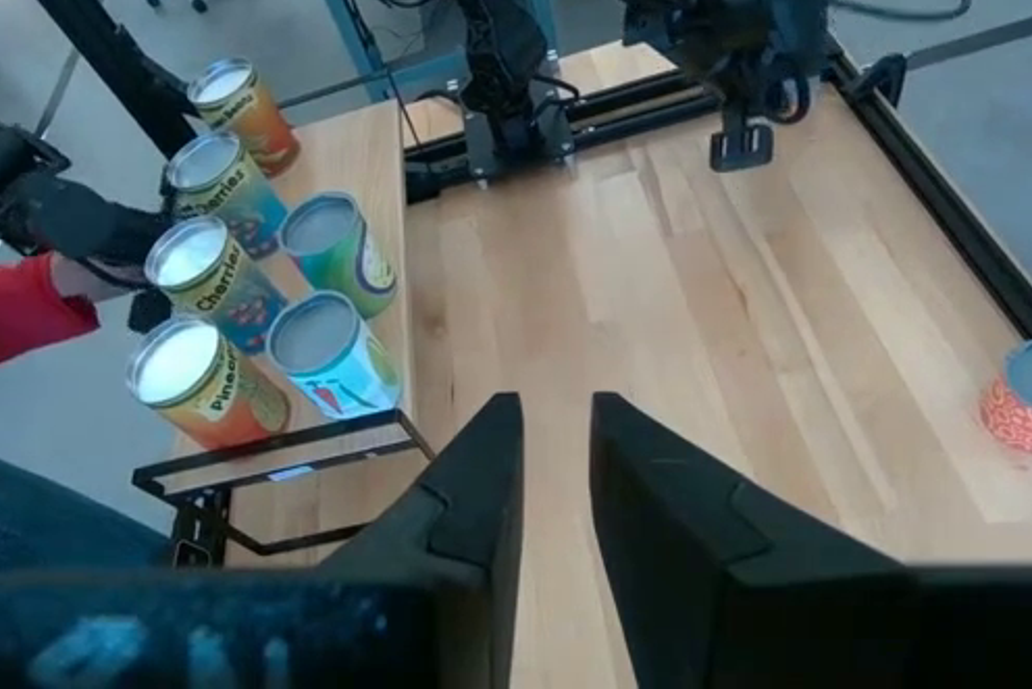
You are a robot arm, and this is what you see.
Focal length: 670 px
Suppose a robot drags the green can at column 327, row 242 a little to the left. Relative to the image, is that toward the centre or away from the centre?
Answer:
away from the centre
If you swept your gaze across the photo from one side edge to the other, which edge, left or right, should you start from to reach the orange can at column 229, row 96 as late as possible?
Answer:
right
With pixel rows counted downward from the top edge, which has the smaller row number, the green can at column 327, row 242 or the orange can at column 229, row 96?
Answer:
the orange can
